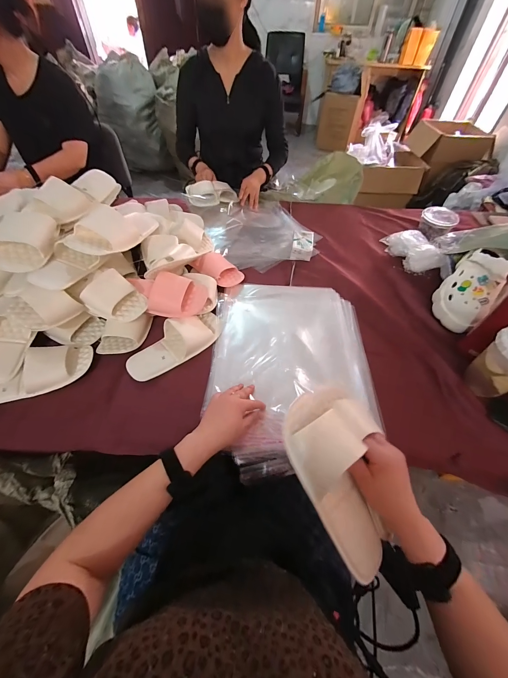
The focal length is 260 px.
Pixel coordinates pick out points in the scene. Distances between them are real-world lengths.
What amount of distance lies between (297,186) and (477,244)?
78.0 cm

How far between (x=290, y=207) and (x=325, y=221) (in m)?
0.161

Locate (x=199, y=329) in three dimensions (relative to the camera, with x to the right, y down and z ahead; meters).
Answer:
(-0.130, -0.021, 0.617)

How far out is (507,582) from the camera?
967 mm

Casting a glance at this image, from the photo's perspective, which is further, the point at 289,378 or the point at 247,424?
the point at 289,378

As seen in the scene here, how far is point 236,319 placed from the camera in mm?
659

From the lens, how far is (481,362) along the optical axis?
55.4 cm

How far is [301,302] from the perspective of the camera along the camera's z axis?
0.725 m

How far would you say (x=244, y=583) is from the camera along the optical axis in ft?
1.150

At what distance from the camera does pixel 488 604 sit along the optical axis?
1.013 ft

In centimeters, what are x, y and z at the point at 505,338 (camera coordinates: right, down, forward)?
(47.2, -0.2, 49.2)

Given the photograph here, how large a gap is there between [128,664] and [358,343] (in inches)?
23.92

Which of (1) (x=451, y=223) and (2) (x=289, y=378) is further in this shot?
(1) (x=451, y=223)

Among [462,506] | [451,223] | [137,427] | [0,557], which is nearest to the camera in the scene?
[137,427]

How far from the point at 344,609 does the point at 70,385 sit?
0.661 metres

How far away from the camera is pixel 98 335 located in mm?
652

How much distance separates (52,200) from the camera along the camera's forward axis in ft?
2.136

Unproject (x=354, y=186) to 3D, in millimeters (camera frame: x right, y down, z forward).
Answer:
(458, -693, 1191)

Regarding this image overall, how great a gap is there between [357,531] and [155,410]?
0.410 m

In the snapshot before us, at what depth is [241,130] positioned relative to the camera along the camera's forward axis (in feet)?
3.737

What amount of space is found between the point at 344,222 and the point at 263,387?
0.824 metres

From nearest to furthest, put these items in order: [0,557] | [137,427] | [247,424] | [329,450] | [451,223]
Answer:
[329,450] < [247,424] < [137,427] < [0,557] < [451,223]

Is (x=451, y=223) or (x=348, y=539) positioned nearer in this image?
(x=348, y=539)
